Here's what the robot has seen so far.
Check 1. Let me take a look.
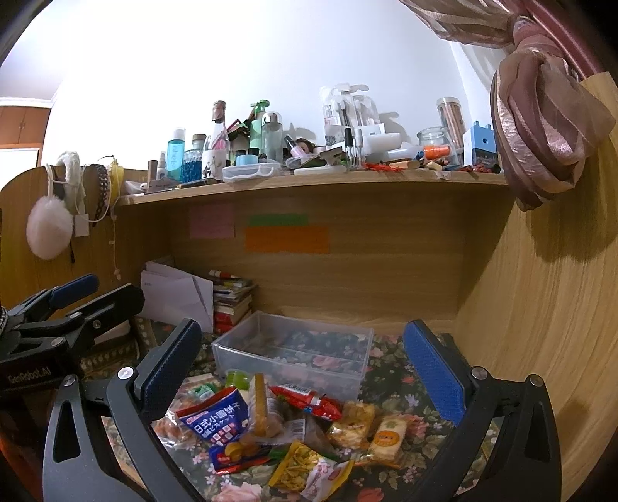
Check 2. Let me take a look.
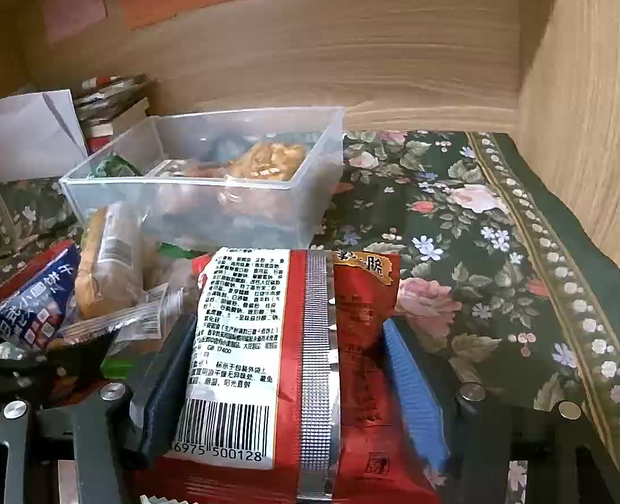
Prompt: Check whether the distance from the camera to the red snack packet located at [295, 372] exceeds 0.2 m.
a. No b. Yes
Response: a

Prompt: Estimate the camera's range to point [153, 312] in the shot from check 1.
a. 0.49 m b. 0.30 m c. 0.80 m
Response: a

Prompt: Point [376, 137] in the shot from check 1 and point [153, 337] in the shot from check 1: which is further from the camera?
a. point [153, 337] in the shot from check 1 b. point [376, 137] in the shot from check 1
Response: a

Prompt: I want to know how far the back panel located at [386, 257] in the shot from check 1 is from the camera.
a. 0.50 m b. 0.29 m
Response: a

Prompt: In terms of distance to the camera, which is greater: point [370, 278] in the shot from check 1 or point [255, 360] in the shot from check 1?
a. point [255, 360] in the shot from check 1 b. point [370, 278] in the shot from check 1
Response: b

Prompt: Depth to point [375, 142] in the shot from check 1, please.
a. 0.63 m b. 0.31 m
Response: b

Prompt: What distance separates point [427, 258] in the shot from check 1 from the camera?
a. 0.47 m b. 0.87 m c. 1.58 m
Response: a

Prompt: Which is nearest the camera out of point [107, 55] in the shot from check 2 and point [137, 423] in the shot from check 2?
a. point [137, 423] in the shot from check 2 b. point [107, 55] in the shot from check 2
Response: a

